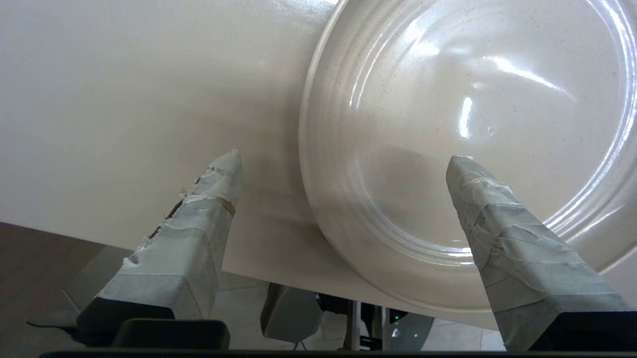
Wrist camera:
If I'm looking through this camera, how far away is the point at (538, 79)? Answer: Looks like 6.6 inches.
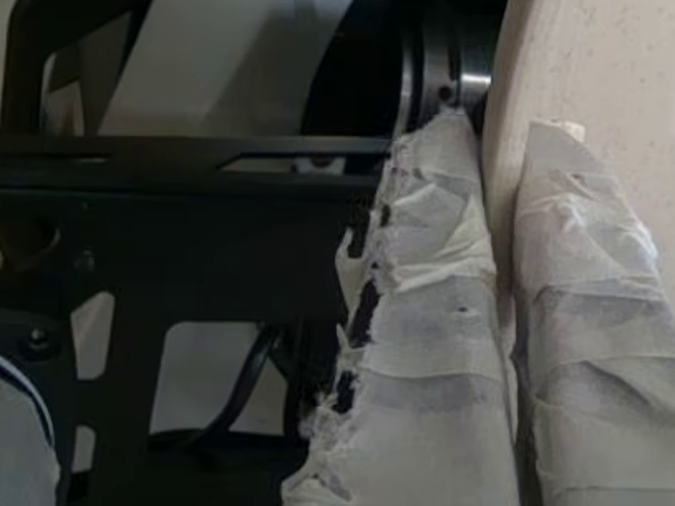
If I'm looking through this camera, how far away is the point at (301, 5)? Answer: Looks like 19.5 inches.
